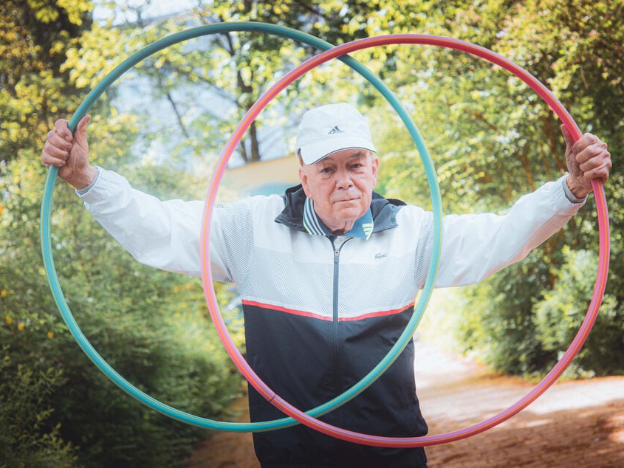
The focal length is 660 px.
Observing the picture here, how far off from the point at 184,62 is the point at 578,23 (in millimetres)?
9225

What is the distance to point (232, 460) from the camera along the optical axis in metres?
6.95

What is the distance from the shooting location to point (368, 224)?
10.0 feet

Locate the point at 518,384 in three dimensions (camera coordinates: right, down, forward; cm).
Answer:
(284, 207, 906)

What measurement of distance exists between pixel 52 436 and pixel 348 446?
2806mm

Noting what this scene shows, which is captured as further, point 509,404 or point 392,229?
point 509,404

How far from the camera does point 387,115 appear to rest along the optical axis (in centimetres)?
1565

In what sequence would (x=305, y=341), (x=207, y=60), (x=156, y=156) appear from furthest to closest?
(x=207, y=60)
(x=156, y=156)
(x=305, y=341)

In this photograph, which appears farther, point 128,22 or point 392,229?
point 128,22

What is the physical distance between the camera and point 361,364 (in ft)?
9.44

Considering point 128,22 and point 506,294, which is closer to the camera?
point 506,294

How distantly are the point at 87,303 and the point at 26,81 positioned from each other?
4771mm

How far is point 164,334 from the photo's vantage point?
22.8ft

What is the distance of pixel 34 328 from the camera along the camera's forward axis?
566 cm

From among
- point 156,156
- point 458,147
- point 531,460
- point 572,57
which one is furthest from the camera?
point 156,156

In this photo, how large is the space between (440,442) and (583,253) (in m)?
6.10

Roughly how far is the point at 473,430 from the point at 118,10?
11.3 metres

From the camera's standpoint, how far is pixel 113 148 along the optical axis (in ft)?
27.6

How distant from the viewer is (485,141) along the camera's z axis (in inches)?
370

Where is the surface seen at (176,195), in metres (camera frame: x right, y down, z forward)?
(-1.95, -0.55, 9.54)

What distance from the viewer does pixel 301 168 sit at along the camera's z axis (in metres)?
3.19

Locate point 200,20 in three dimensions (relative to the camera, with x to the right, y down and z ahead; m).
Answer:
(-2.22, -4.26, 13.17)

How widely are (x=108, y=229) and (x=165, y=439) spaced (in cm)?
410
